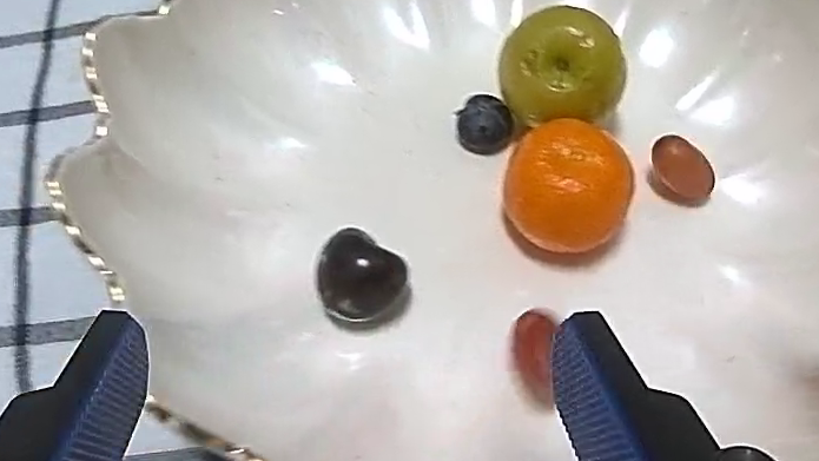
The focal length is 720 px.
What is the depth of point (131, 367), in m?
0.11
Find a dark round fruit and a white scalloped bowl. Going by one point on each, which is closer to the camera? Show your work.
Dark round fruit: pixel (360, 278), depth ≈ 21.5 cm
White scalloped bowl: pixel (288, 97), depth ≈ 28.3 cm
Compare the depths: 21.5 < 28.3
Closer: dark round fruit
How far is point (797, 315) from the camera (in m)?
0.20
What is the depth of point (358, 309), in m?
0.22
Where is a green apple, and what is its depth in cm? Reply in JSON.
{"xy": [563, 60], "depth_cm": 24.3}
